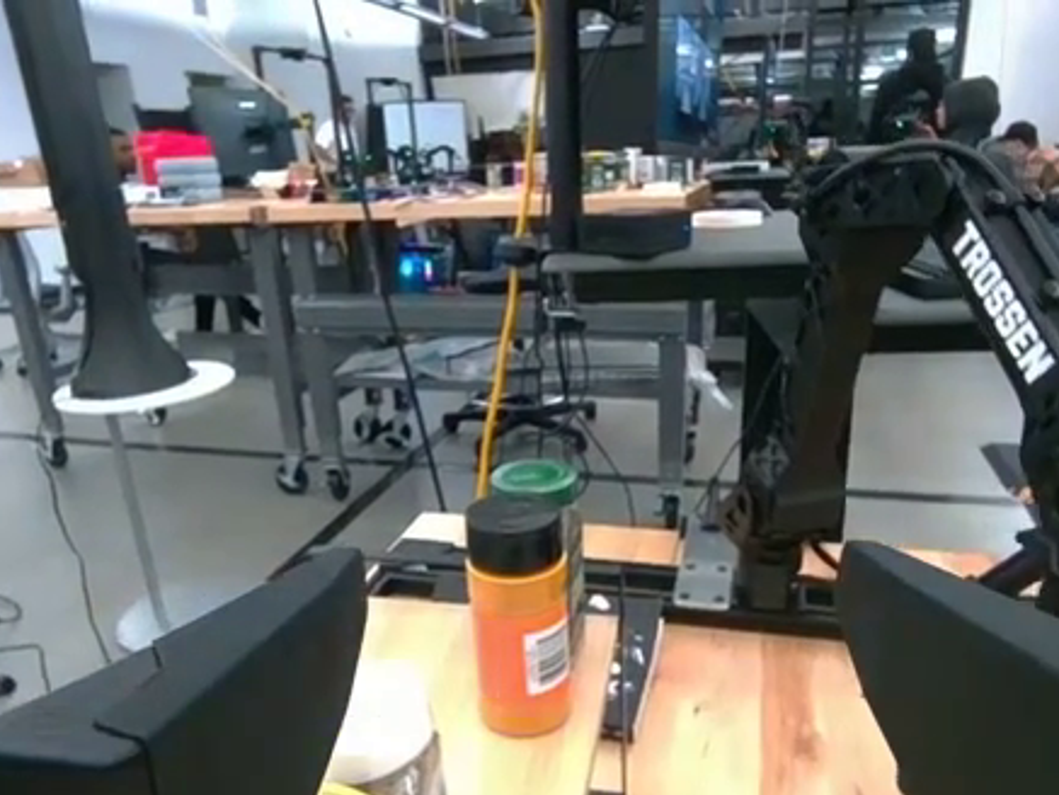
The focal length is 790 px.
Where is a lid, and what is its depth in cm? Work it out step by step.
Location: (512, 522)
Endpoints: (466, 535), (561, 535)
Apparent size = 561 - 466 = 95 px
Physical size ≈ 4.3 cm
Depth = focal length * physical size / apparent size = 790 * 4.3 / 95 = 35.8 cm
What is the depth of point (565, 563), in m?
0.37
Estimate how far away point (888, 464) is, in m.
2.87
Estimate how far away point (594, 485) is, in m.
2.78
